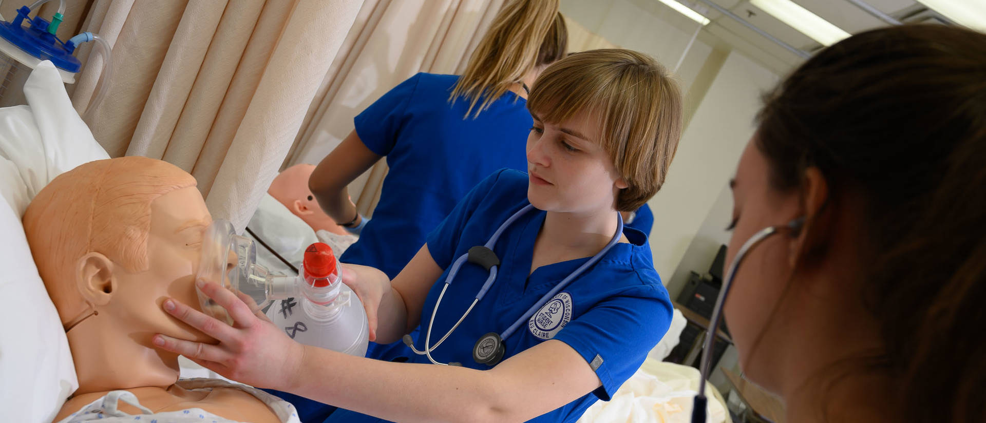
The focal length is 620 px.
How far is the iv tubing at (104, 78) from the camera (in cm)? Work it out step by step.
Opposite edges: (73, 36), (90, 123)
True size ≈ 20.4 cm
Size in the image = sqrt((90 - 73)^2 + (123 - 36)^2) = 89 px
Distance = focal length * true size / size in the image = 620 * 20.4 / 89 = 142.1 cm
